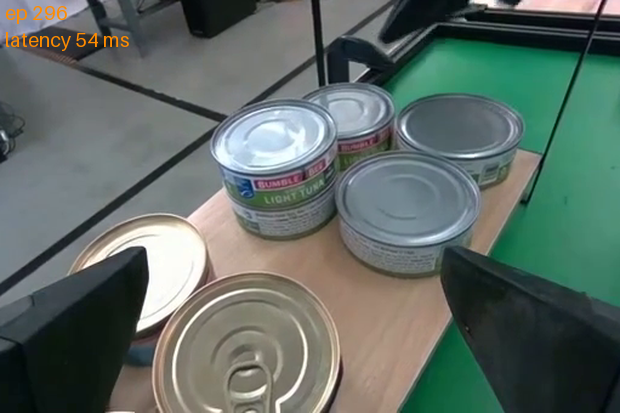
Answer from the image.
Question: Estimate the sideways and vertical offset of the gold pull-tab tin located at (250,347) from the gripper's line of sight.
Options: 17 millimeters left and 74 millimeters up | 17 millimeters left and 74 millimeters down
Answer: 17 millimeters left and 74 millimeters down

